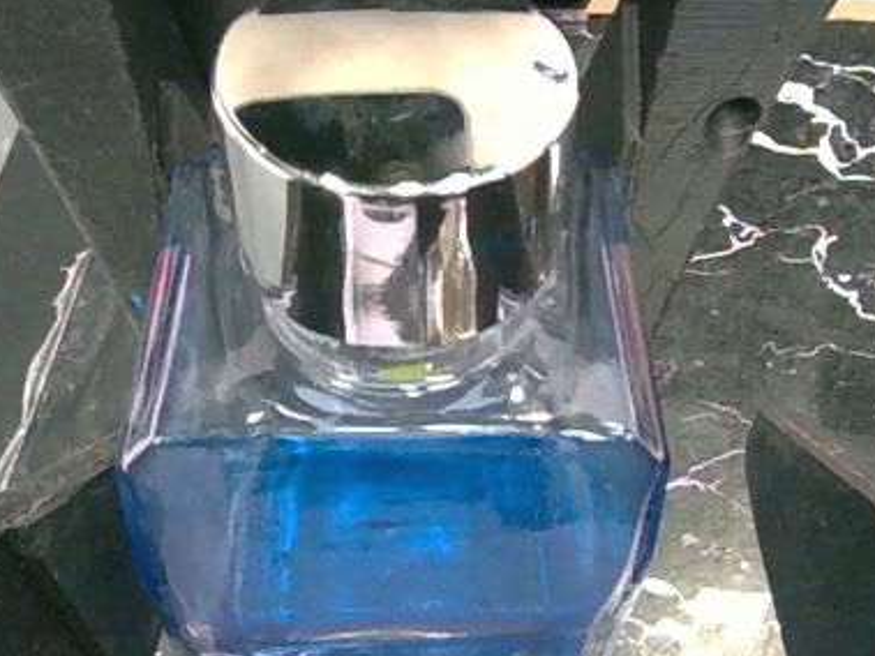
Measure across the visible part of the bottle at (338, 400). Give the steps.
Physical span: about 5.4 cm
Edges: (141, 366), (664, 456)
Span in the image = sqrt((664 - 141)^2 + (456 - 366)^2) = 531 px
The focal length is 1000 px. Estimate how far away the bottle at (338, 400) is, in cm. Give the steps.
Distance from the camera = focal length * physical span / span in the image = 1000 * 5.4 / 531 = 10.2 cm
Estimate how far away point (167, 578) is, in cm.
10.6
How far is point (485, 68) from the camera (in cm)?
9.4
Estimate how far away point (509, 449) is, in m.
0.101
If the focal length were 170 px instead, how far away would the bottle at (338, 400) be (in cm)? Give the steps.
Distance from the camera = focal length * physical span / span in the image = 170 * 5.4 / 531 = 1.7 cm
